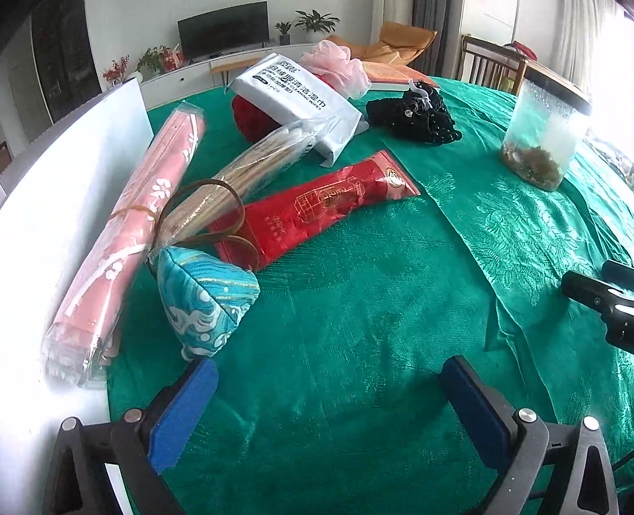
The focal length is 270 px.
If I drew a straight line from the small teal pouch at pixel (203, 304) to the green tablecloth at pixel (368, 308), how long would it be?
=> Roughly 7 cm
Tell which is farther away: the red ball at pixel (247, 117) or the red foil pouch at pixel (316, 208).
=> The red ball
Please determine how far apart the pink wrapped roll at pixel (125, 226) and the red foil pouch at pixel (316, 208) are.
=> Roughly 10 cm
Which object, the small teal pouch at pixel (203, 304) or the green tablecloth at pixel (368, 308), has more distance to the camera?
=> The green tablecloth
